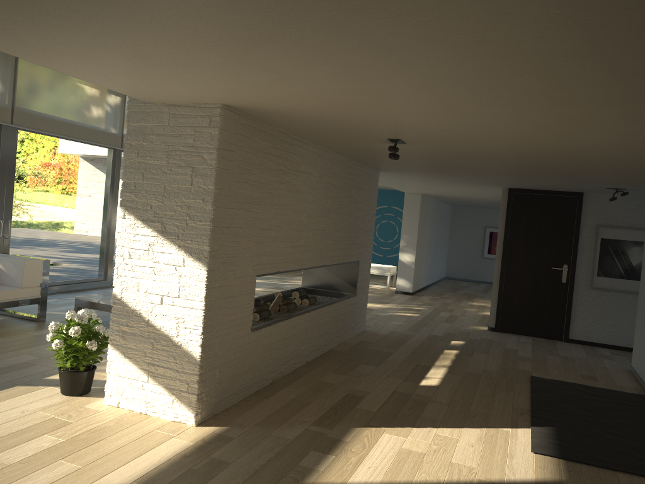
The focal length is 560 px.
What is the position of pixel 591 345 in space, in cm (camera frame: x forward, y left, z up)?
(715, -344, -141)

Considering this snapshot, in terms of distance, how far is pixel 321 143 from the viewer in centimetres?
470

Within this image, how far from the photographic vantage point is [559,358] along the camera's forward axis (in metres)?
6.23

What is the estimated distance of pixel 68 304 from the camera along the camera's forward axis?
6.84m

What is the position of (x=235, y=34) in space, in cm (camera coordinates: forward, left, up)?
(199, 31, 71)

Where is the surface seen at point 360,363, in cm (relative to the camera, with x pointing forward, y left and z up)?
(523, -36, -121)

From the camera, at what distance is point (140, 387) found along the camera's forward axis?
3522 mm

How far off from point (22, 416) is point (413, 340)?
4.28 meters

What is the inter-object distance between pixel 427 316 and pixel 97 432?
234 inches

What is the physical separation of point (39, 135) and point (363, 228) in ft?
13.9

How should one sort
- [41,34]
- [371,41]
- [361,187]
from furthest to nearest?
[361,187], [41,34], [371,41]

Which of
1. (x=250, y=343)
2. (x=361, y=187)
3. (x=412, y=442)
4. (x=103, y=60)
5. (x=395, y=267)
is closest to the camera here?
(x=103, y=60)

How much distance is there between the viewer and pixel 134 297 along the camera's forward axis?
354 centimetres

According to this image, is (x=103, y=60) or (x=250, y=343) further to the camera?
(x=250, y=343)

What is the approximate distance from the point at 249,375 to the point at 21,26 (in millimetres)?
2703

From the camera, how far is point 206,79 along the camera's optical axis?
2.72 meters

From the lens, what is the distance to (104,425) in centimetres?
329

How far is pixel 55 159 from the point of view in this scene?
729cm

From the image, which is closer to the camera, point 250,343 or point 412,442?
point 412,442

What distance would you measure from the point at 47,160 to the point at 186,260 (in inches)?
188

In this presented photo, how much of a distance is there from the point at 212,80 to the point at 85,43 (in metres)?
0.62

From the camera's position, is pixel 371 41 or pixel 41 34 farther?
pixel 41 34

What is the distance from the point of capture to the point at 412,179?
752cm
